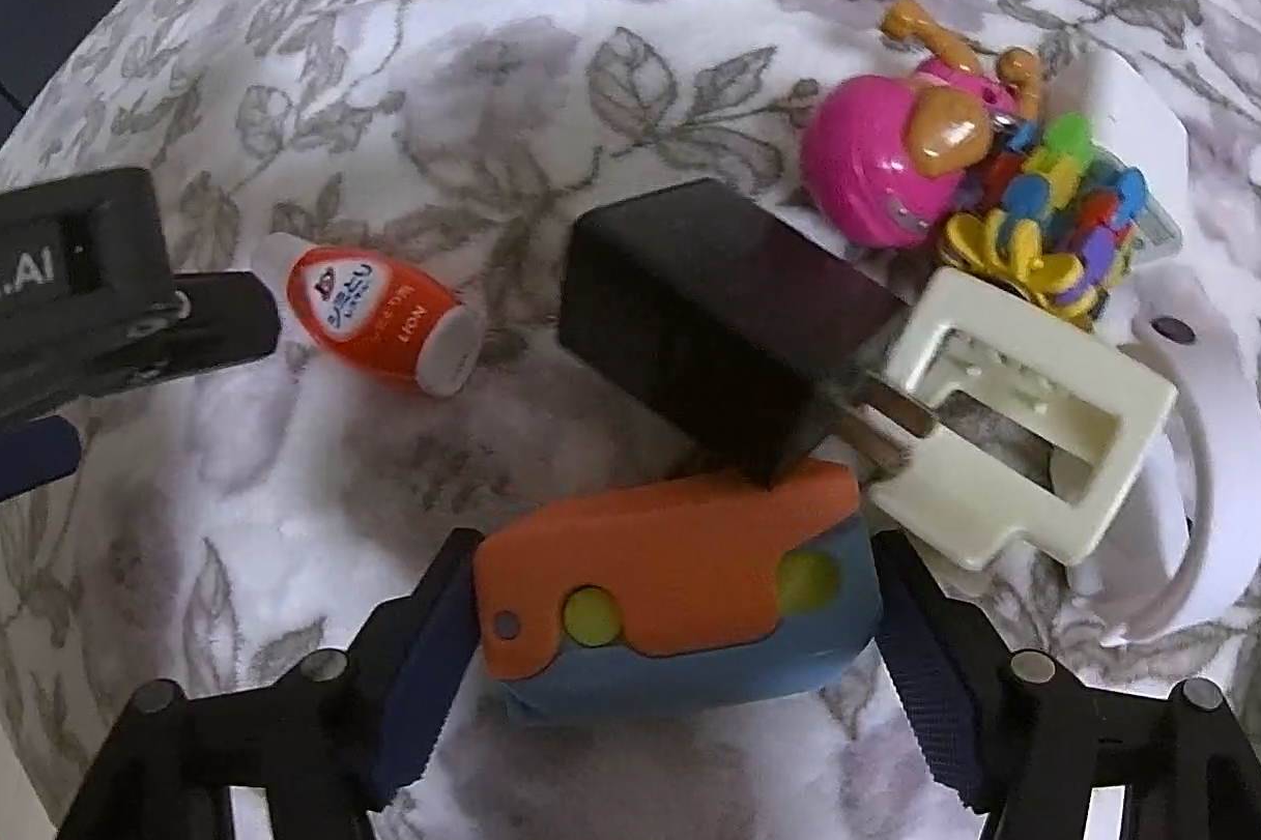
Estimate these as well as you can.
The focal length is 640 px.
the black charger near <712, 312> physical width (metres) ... 0.055
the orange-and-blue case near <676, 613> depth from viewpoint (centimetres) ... 9.5
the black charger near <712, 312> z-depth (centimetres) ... 9.5
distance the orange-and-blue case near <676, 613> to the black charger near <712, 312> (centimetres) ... 4.7
